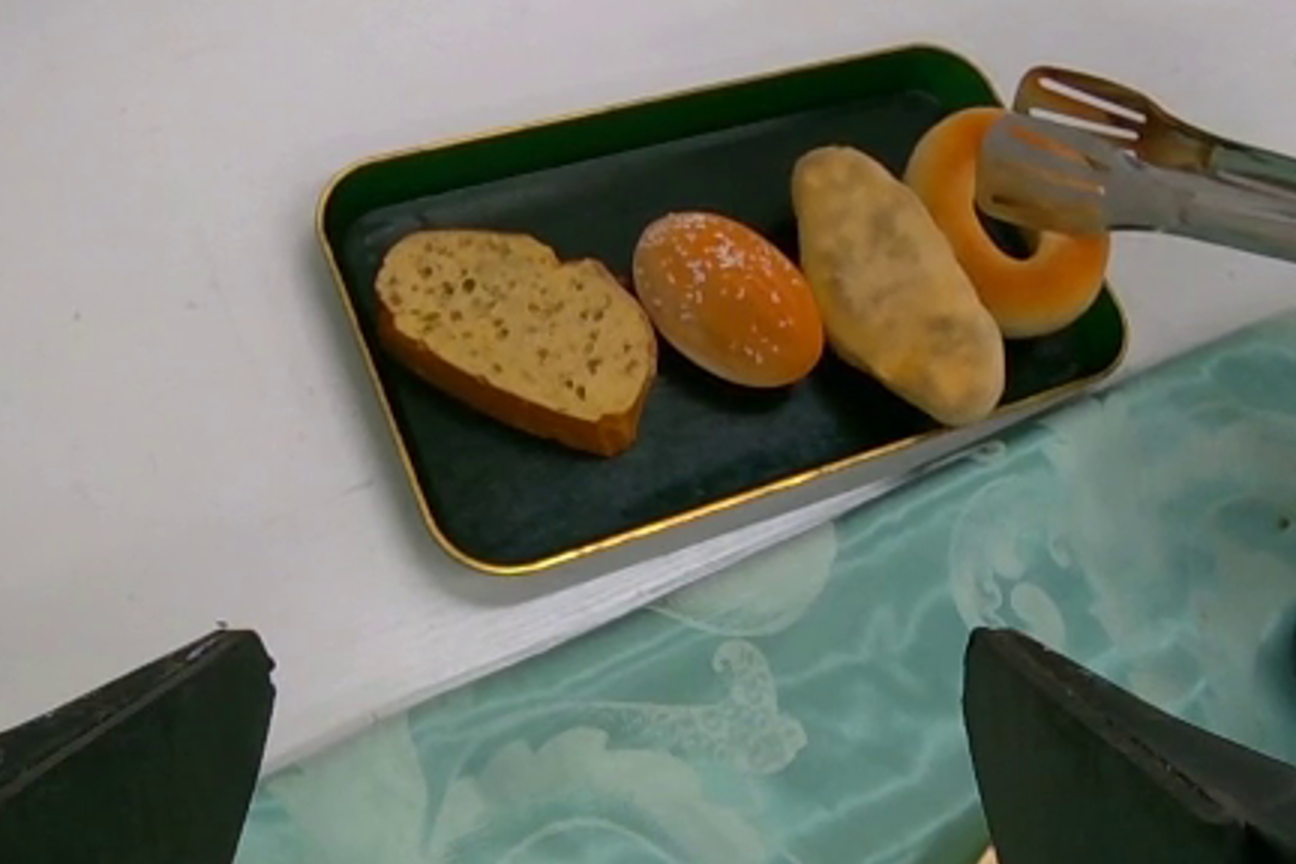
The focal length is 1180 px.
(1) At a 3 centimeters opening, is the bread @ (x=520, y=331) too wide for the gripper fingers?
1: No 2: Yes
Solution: 2
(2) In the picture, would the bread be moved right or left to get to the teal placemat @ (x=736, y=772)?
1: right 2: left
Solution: 1
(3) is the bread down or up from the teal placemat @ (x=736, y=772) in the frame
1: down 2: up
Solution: 2
